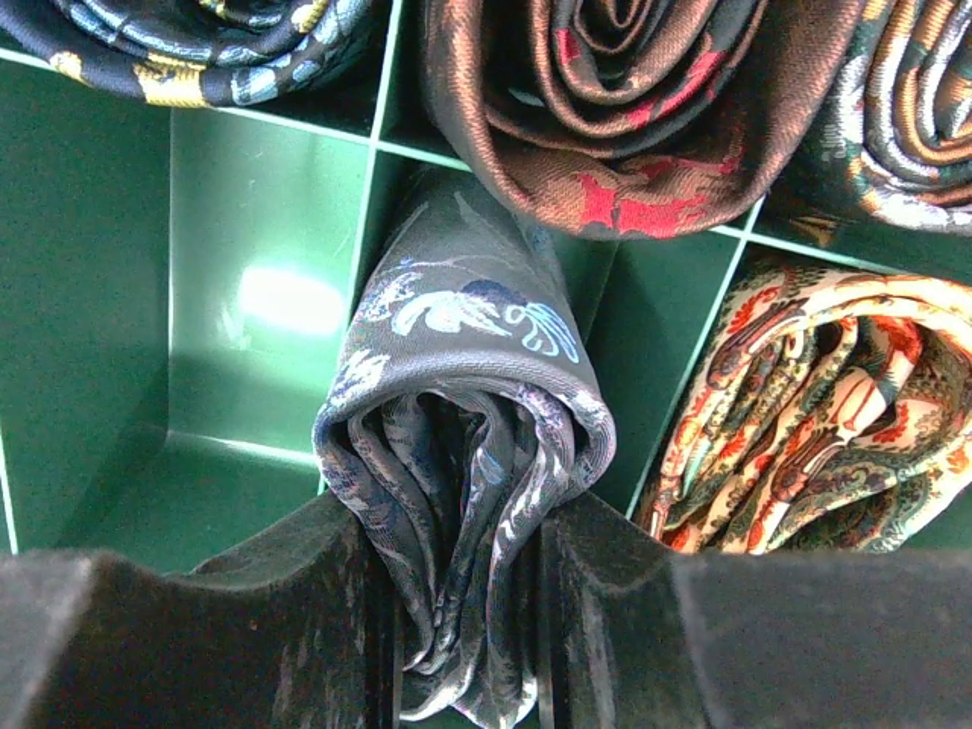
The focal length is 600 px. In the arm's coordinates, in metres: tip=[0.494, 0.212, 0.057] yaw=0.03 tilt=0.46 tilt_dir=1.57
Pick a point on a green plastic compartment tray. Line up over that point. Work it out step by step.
Green plastic compartment tray: pixel (190, 251)
Where the gripper would land: (467, 446)
Offset right in the image ≈ -0.074 m
Offset up in the image ≈ 0.045 m
Image right, in the arm's axes = (cos(yaw), sin(yaw)) = (cos(0.03), sin(0.03)) = (1.000, 0.030)
Image up, in the arm's axes = (-sin(yaw), cos(yaw)) = (-0.030, 1.000)
Move = offset right × image right + offset up × image up = -0.074 × (1.000, 0.030) + 0.045 × (-0.030, 1.000) = (-0.075, 0.043) m
Goal = tip + move = (0.494, 0.212) + (-0.075, 0.043) = (0.419, 0.255) m
Length of the move = √((-0.075)² + 0.043²) = 0.086 m
Lined up before moving (within 0.02 m)? 0.086 ≥ 0.02, so no
